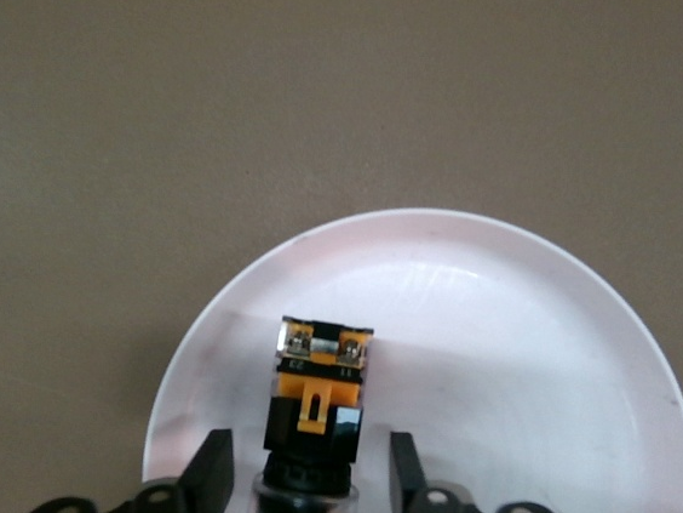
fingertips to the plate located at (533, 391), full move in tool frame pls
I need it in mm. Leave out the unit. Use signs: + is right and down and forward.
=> 77, -23, 1
